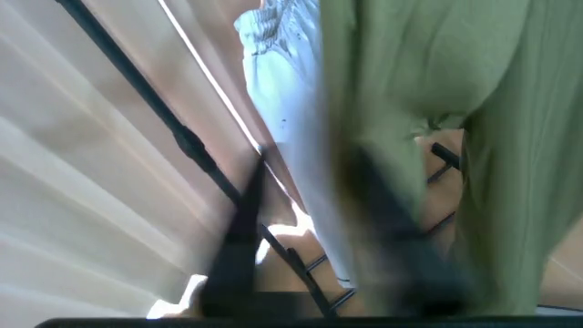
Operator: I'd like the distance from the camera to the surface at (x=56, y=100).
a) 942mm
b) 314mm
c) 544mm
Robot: c
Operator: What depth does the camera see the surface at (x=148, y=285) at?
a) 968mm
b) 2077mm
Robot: a
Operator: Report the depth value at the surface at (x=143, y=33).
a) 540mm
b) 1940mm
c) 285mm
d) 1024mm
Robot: a
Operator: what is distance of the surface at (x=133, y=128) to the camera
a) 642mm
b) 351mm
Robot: a
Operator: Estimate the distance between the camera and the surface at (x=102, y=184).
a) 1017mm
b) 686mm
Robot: b
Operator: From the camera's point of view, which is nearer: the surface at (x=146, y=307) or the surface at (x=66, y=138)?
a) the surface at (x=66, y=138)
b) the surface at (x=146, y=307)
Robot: a
